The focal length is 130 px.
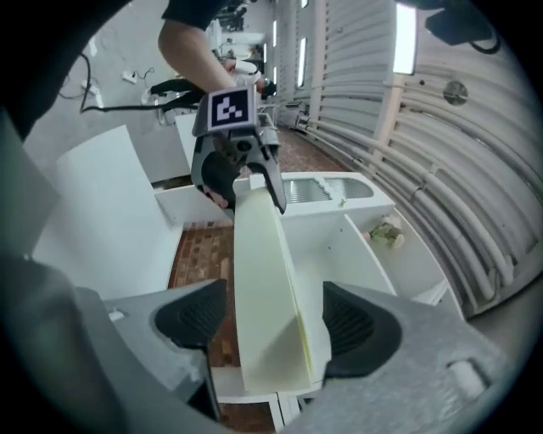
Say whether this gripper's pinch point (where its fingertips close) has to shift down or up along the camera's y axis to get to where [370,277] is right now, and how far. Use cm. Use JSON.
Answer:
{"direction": "down", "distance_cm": 13.3}

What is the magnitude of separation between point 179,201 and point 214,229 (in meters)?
0.271

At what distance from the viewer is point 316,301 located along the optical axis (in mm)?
438

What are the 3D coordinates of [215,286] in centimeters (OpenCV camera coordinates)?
(-3.6, 4.5, 7.3)

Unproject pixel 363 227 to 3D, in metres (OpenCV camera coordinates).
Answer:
(0.423, 0.047, 0.519)

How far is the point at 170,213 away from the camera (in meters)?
0.637

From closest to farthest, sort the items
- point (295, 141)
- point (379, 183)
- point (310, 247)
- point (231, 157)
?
point (231, 157) < point (310, 247) < point (379, 183) < point (295, 141)

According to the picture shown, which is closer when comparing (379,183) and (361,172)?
(379,183)

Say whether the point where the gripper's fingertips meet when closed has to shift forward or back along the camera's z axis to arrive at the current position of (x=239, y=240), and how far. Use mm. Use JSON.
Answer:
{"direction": "forward", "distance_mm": 32}

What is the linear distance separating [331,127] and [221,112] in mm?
2257

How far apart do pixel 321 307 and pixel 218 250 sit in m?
0.574

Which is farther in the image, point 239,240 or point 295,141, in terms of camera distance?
point 295,141

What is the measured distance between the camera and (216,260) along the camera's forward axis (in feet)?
2.061

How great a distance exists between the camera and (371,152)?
1205 mm

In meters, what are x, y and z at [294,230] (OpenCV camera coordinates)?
(0.083, 0.046, 0.455)

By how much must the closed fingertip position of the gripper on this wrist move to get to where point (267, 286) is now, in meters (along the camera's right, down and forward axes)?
(0.004, 0.004, -0.008)

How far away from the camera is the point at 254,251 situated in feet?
0.414

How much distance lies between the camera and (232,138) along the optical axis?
13.6cm

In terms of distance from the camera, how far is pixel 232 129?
121mm

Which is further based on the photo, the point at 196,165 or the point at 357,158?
the point at 357,158

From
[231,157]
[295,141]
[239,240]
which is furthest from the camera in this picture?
[295,141]

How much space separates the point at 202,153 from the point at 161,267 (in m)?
0.651

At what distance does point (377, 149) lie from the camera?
3.438 ft

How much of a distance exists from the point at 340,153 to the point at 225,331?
86.43 inches

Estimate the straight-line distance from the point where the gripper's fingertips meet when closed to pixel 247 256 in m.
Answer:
0.028

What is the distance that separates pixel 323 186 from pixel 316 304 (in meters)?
0.495

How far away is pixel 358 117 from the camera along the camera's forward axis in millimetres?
1508
